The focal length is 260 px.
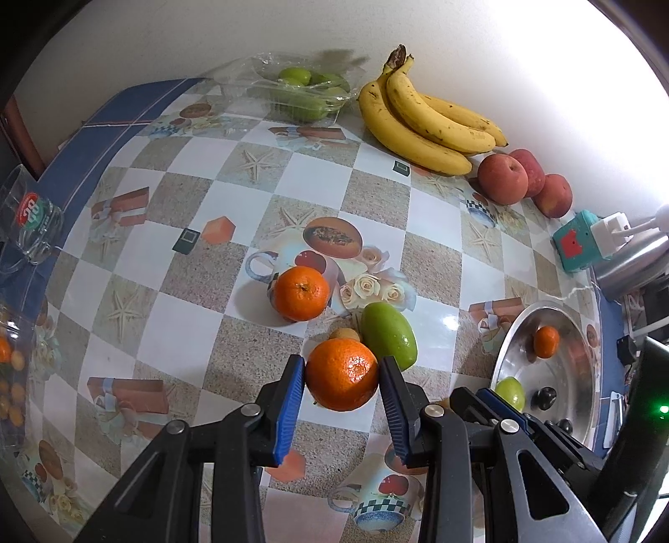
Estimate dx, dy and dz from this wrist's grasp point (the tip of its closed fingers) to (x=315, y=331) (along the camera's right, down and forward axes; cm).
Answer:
(-1.7, -0.6, 6.4)

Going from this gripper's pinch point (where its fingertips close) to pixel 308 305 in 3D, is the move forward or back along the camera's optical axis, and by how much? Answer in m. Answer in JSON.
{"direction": "forward", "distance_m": 0.040}

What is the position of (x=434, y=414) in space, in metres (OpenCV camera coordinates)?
(0.031, 0.039, 0.073)

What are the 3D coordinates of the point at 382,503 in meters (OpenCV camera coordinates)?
(0.035, 0.169, 0.155)

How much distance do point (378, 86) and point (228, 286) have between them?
0.930ft

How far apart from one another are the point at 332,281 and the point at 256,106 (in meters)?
0.277

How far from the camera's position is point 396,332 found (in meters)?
0.171

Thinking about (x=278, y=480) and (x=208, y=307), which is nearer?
(x=278, y=480)

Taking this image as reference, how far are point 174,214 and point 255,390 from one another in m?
0.177

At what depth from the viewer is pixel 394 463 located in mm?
170

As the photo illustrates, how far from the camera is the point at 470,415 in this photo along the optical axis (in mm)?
138

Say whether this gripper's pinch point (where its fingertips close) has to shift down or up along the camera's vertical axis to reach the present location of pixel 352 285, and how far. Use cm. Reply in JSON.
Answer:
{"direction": "up", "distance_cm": 4.2}

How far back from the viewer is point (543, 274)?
0.875 ft

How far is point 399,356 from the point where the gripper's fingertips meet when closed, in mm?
57

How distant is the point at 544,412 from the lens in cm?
20.7

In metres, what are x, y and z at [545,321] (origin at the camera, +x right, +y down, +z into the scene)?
(0.238, 0.032, 0.225)

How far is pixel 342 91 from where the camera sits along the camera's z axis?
0.843 feet

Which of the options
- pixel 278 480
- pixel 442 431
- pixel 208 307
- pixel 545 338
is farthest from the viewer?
pixel 545 338

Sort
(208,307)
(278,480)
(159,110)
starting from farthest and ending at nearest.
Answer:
(159,110)
(208,307)
(278,480)

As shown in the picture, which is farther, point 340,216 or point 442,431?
point 340,216

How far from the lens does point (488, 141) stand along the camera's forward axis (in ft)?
0.792

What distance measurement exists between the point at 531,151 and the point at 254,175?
0.441 m

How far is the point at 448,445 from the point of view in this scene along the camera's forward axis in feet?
0.191

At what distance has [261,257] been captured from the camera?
0.204 m

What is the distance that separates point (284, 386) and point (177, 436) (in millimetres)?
44

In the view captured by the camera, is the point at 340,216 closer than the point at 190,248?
No

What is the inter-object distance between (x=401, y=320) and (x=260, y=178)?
0.187m
